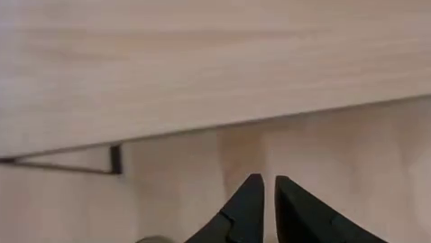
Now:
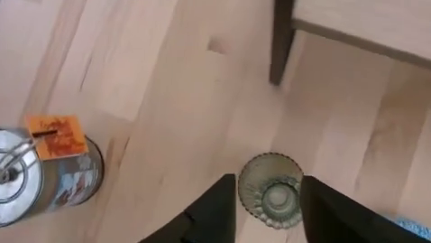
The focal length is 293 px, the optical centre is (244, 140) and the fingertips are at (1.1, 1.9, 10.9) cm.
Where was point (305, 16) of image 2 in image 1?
[15, 153]
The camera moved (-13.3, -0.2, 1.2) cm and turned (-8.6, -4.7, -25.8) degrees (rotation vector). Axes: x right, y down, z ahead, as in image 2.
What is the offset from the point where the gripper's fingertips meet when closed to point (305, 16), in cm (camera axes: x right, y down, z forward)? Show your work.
Match in image 1: (15, 153)
Lens distortion: small
With the camera's turn undone = (15, 153) rotated by (8.6, 4.7, 25.8) degrees = (71, 18)
Parallax in x = 71 − 305 = -234 px
Pixels from centre = 71 − 244 = -173 px
Depth = (focal length × move right − pixels from centre × move ahead) ÷ parallax = (293 × (-13.3) − (-173) × 1.2) ÷ (-234) = (-3896.9 − (-207.6)) ÷ (-234) = -3689.3 ÷ (-234) = 15.8 cm
Right of the camera = (x − centre x) × depth ÷ focal length = (305 − 244) × 15.8 ÷ 293 = 3.3 cm
Down from the camera = (y − centre y) × depth ÷ focal length = (16 − 140) × 15.8 ÷ 293 = -6.7 cm
From the fingertips = (right, down, depth) − fingertips = (3.3, -6.7, 15.8) − (1.1, 1.9, 10.9) = (2.2, -8.6, 4.9) cm
Between the fingers? no
